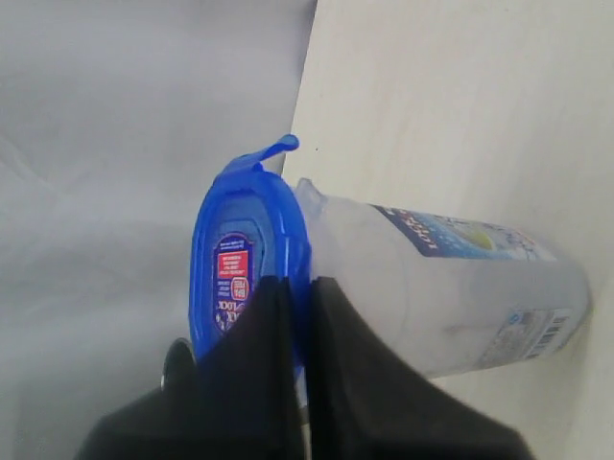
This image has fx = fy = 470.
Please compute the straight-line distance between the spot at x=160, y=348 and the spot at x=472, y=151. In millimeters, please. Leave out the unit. 357
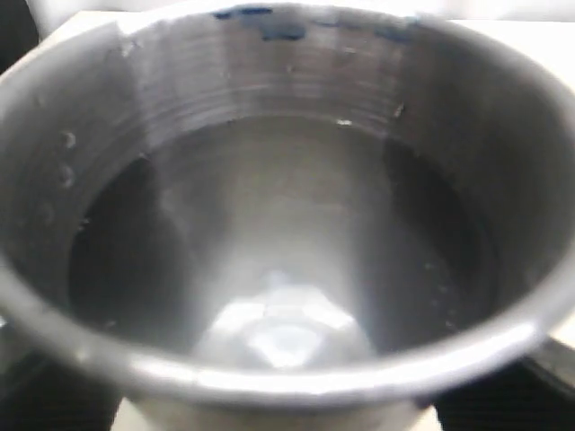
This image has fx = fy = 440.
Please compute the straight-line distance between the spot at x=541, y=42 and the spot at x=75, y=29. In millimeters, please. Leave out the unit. 389
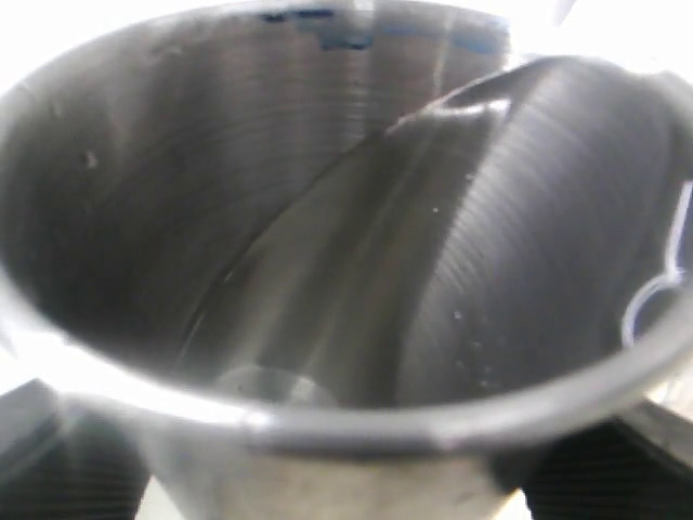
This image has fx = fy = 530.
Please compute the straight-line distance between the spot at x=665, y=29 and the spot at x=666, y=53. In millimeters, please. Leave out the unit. 26
